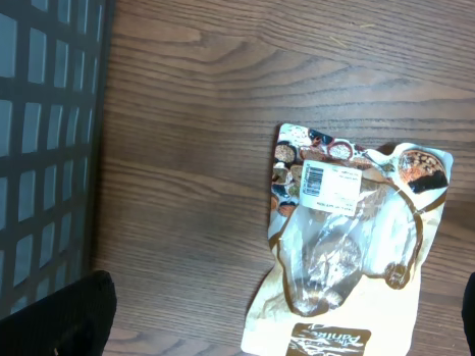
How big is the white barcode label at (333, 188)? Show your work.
Real span ≈ 5.0 cm
Edges: (301, 182), (358, 193)
Apparent span = √((358 - 301)² + (193 - 182)²) = 58 px
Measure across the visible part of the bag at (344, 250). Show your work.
Real span ≈ 14.5 cm
Edges: (268, 237), (421, 264)
Apparent span = √((421 - 268)² + (264 - 237)²) = 155 px
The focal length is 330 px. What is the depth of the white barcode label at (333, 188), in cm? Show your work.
Distance from the camera = focal length · real span / apparent span = 330 · 5.0 / 58 = 28.4 cm
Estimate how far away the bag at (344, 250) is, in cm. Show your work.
Distance from the camera = focal length · real span / apparent span = 330 · 14.5 / 155 = 30.9 cm
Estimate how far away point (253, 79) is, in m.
0.290
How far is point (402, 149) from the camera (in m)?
0.298
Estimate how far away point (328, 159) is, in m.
0.293
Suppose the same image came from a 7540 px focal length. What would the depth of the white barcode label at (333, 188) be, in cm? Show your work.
Distance from the camera = focal length · real span / apparent span = 7540 · 5.0 / 58 = 650.0 cm
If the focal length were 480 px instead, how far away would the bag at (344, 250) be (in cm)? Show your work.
Distance from the camera = focal length · real span / apparent span = 480 · 14.5 / 155 = 44.9 cm
